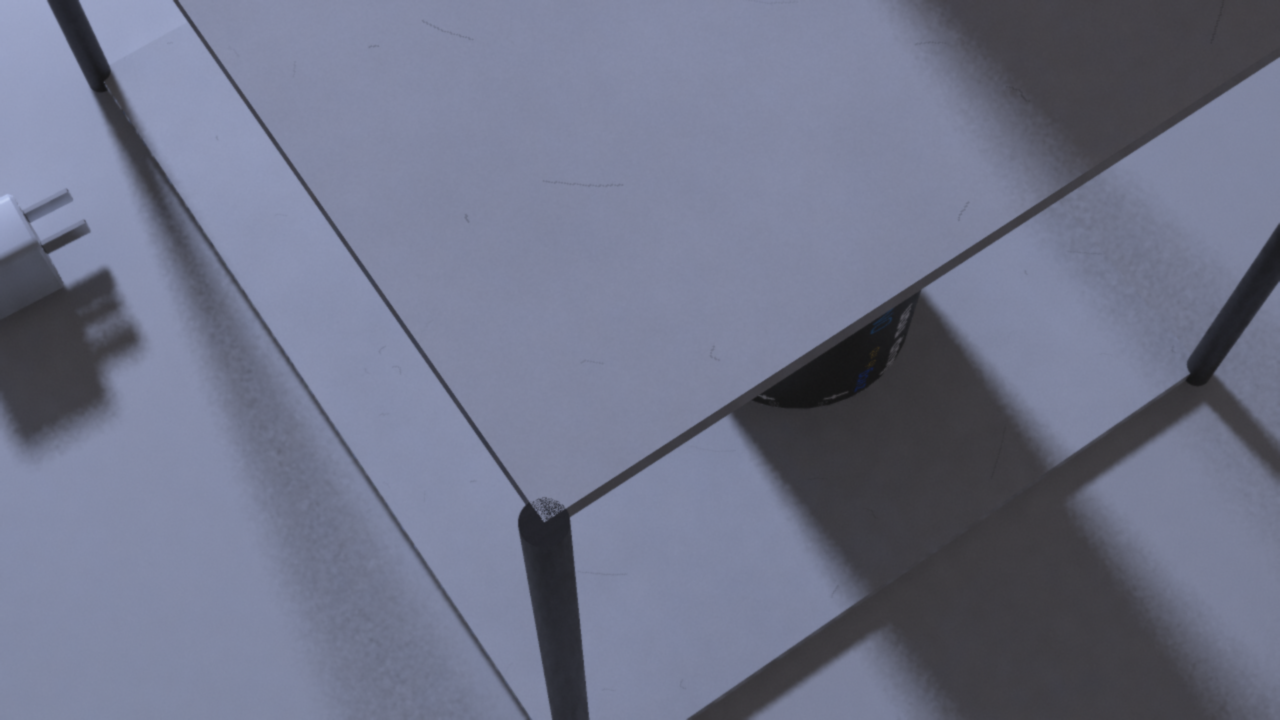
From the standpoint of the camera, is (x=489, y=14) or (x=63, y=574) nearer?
(x=489, y=14)

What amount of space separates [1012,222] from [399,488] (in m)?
0.285

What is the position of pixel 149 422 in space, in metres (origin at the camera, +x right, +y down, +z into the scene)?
(-0.152, 0.019, 0.610)

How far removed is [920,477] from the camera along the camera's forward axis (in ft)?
1.962

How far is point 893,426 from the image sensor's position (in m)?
0.604

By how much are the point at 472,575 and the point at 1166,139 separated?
27.0cm

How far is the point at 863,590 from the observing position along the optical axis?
584 millimetres

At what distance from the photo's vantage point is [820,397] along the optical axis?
594 millimetres

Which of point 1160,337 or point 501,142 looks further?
point 1160,337

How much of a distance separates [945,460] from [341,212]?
291 mm

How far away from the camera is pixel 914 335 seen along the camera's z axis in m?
0.616

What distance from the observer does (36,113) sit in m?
0.653

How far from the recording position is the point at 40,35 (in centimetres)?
66.4

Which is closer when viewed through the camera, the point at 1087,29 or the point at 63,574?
the point at 1087,29

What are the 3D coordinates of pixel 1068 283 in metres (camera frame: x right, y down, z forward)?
(0.136, -0.024, 0.623)

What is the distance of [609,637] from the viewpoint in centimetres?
57.8

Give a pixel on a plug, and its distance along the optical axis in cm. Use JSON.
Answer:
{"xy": [29, 254], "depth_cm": 60.0}

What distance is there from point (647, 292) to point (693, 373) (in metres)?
0.017
